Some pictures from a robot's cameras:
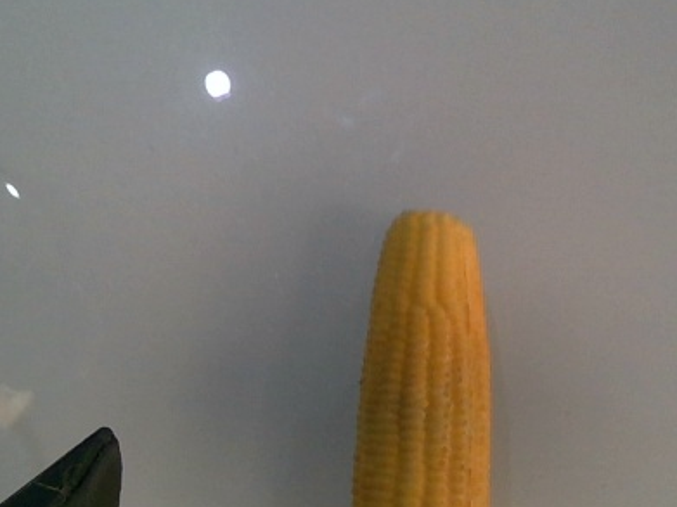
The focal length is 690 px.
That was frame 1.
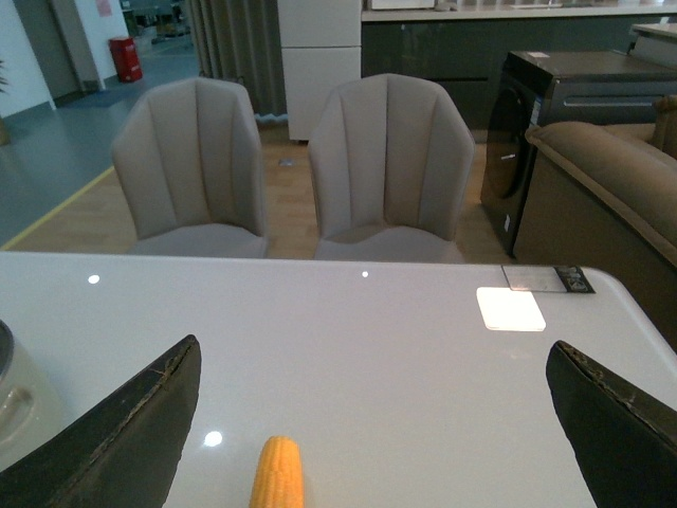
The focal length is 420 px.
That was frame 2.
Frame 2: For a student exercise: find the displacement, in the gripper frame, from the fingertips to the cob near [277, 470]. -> 2.5 in to the left; 11.3 in down; 6.2 in forward
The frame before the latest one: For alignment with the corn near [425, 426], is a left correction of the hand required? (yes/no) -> no
